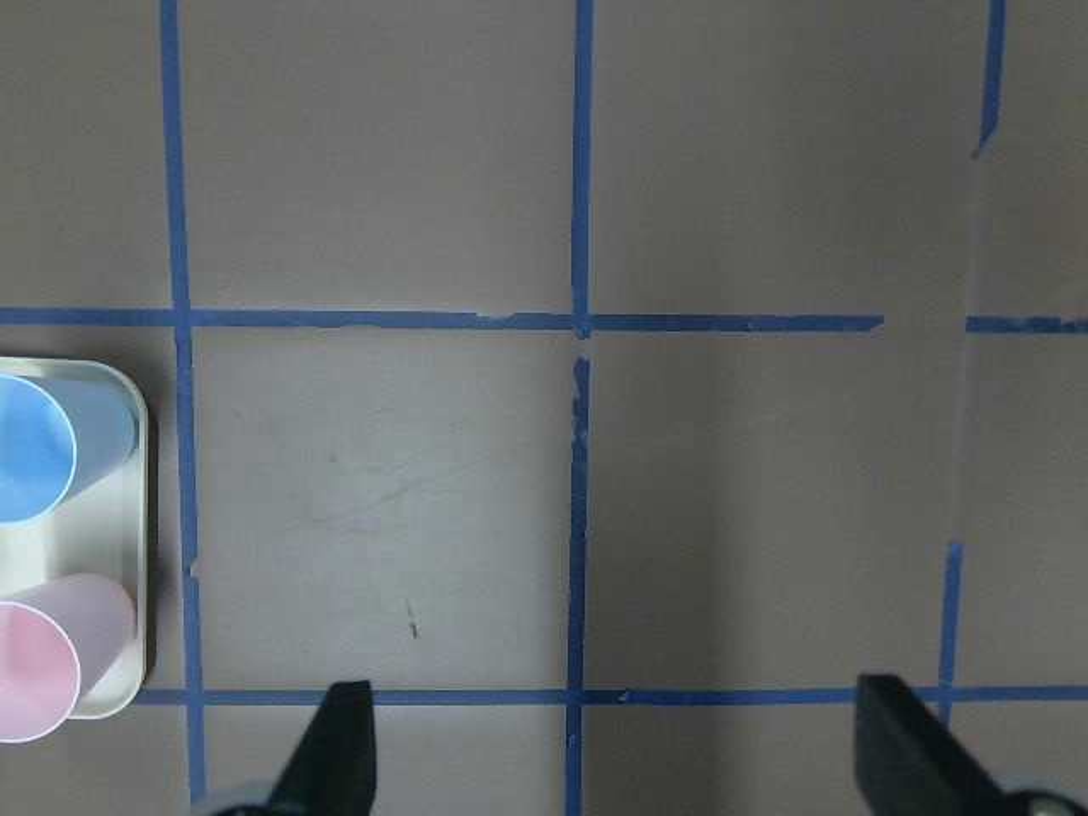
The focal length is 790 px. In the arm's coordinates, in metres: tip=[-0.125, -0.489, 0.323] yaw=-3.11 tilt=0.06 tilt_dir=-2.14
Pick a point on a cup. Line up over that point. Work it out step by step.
Cup: pixel (65, 628)
Where the gripper would land: (556, 469)
Error right in the image ≈ -0.260 m
Error up in the image ≈ -0.066 m
Image right, in the arm's axes = (cos(yaw), sin(yaw)) = (cos(-3.11), sin(-3.11)) = (-1.000, -0.032)
Image up, in the arm's axes = (-sin(yaw), cos(yaw)) = (0.032, -1.000)
Move = error right · image right + error up · image up = -0.260 · (-1.000, -0.032) + (-0.066) · (0.032, -1.000) = (0.258, 0.074) m
New position = tip + move = (-0.125, -0.489) + (0.258, 0.074) = (0.133, -0.415) m
Distance to move = √(0.258² + 0.074²) = 0.268 m
Lined up to begin with (within 0.02 m)? 0.268 ≥ 0.02, so no
